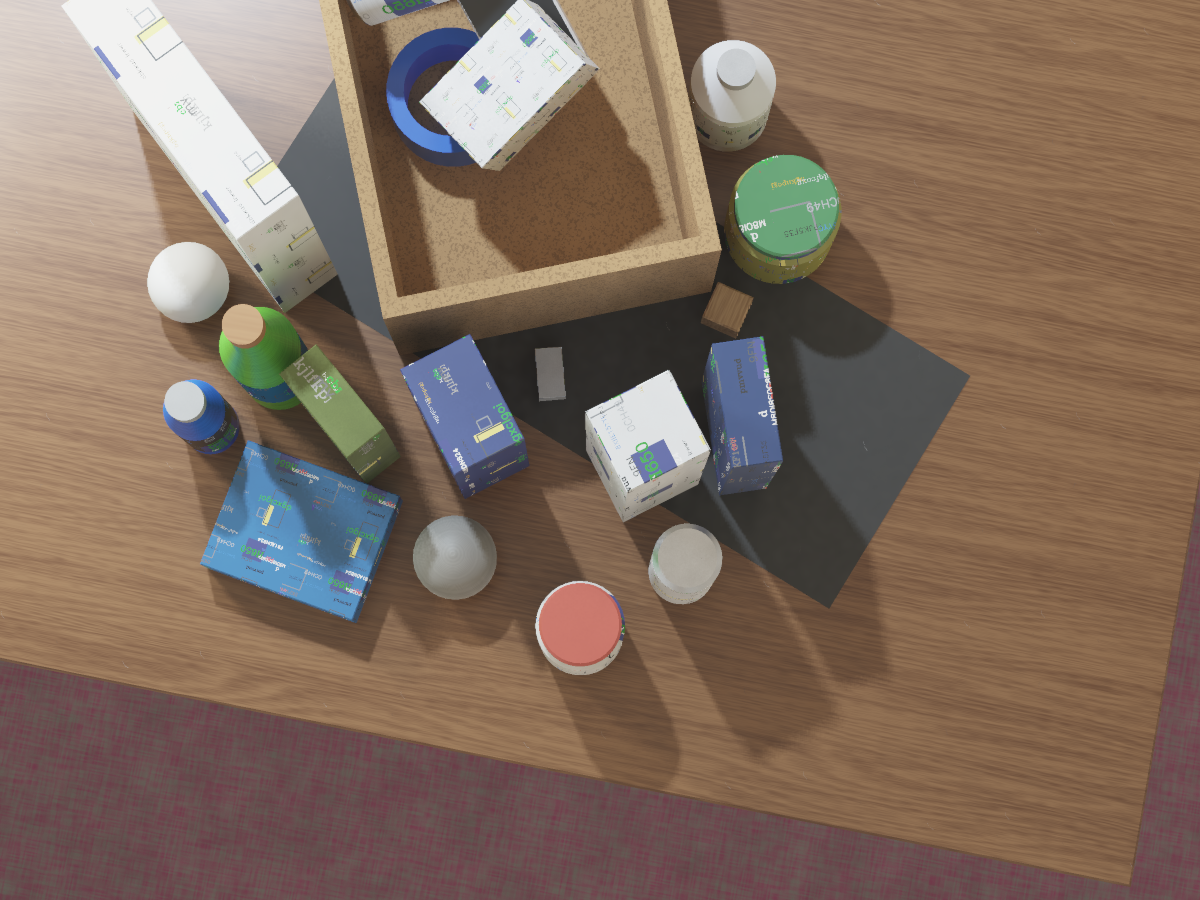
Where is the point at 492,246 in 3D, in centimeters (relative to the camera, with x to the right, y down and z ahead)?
(-8.8, -16.7, 212.8)

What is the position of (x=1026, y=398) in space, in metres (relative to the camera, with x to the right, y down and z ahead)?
(0.348, -0.042, 2.118)

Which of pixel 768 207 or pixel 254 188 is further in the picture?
pixel 768 207

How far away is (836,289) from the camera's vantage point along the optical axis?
2129mm

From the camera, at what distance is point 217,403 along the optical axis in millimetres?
2007

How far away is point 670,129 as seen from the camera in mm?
2028

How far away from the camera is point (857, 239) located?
213.4 centimetres

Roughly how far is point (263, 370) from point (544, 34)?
33.5cm

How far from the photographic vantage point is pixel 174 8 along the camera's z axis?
2.16 meters

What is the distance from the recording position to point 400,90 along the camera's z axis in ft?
6.87

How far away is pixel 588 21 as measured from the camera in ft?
7.06

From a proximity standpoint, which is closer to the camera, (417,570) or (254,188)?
(254,188)

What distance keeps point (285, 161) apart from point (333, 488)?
0.925ft

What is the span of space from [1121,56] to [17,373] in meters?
0.94

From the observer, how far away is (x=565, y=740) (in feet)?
6.83

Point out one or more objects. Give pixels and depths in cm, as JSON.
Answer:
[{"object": "jar", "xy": [782, 219], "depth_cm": 203.3}]

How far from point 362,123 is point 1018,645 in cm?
66.8
